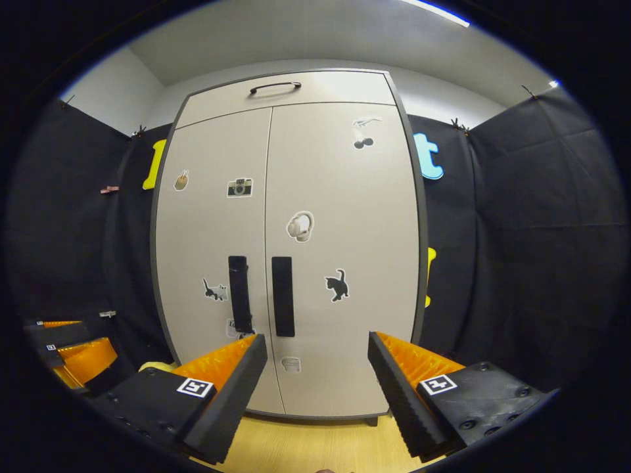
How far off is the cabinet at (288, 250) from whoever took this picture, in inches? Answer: 13.0
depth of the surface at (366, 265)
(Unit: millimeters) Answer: 322
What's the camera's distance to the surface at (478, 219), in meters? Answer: 0.757
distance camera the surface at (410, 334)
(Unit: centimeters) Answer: 31.0
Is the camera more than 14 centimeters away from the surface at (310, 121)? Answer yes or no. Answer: yes
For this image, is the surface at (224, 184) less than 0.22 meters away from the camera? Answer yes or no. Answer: no
